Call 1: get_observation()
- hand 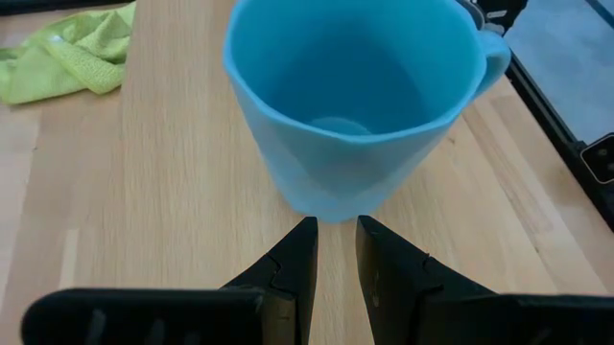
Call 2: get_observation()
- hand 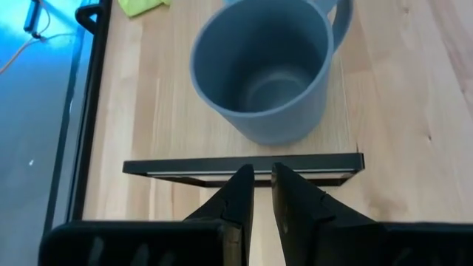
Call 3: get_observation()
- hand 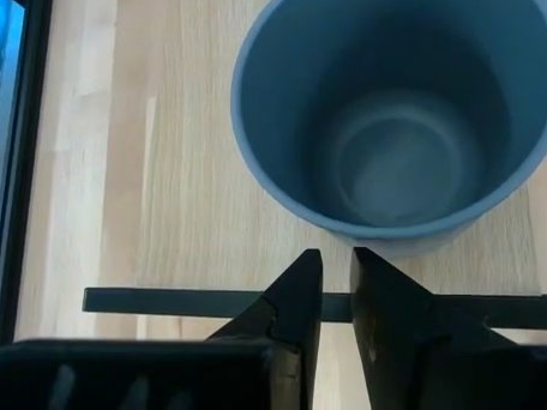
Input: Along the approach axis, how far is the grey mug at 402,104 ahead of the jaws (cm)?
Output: 8.8 cm
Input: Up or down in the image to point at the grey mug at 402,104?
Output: Up
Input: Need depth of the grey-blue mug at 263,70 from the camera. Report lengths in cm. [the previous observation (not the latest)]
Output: 22.4 cm
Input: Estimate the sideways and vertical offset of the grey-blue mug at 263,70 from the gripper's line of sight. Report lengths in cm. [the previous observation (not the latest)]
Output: Right: 1.3 cm / up: 3.6 cm
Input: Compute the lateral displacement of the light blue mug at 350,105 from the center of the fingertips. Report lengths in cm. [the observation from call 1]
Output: Right: 1.3 cm
